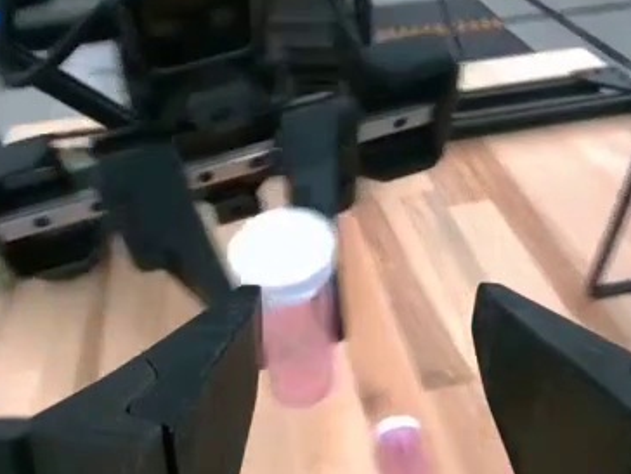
Q: Compared with the spot at pixel (612, 30), is the spot at pixel (295, 358) farther from the camera? Yes or no?
A: no
Q: How far is the spot at pixel (366, 358) from where the picture was taken? [cm] Just the number.
A: 40.7
Q: Please report the distance between the lens and the spot at pixel (533, 108). [cm] Just the number.
A: 63.0
Q: Depth reading at the spot at pixel (501, 52)? [cm] Just the number.
A: 273.1
Q: Need depth of the spot at pixel (614, 153) from the camera. [cm] Just the number.
A: 58.3
Q: What depth would a depth sensor at the camera report for the spot at pixel (117, 186)? [cm] Just the number.
A: 17.9
